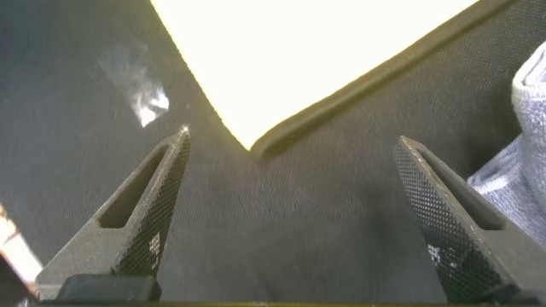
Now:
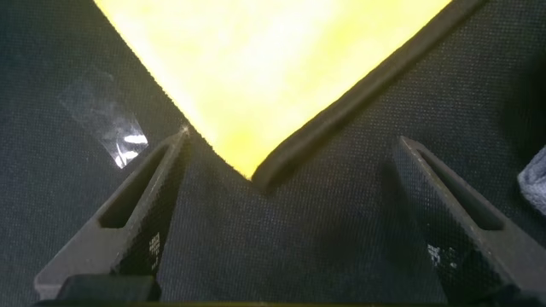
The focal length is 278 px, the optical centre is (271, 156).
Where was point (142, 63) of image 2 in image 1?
[173, 41]
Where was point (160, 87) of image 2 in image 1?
[185, 63]
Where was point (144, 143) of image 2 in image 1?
[165, 108]
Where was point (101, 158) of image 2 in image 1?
[128, 115]
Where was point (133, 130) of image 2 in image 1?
[157, 95]
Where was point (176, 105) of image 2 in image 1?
[196, 80]
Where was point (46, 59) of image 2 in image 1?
[92, 25]
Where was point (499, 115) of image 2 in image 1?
[462, 127]
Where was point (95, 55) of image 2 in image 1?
[135, 28]
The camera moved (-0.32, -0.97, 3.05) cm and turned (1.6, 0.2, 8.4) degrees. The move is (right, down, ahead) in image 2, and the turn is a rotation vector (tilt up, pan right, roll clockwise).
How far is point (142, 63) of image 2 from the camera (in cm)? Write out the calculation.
Match in image 1: (173, 41)
Lens distortion: small
Without the rotation = (173, 41) rotated by (-1.6, -0.2, -8.4) degrees = (158, 65)
Shift in x = 158 - 142 = 16 px
Pixels from centre = 158 - 271 = -113 px
Depth = (focal length · move right - pixels from centre · move ahead) / shift = (278 · (-0.32) - (-113) · 3.05) / 16 = (-88.96 - (-344.65)) / 16 = 255.69 / 16 = 16.0 cm
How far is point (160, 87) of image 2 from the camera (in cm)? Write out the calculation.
Match in image 1: (185, 63)
Lens distortion: small
Without the rotation = (185, 63) rotated by (-1.6, -0.2, -8.4) degrees = (173, 85)
Shift in x = 173 - 160 = 13 px
Pixels from centre = 173 - 271 = -98 px
Depth = (focal length · move right - pixels from centre · move ahead) / shift = (278 · (-0.32) - (-98) · 3.05) / 13 = (-88.96 - (-298.9)) / 13 = 209.94 / 13 = 16.1 cm
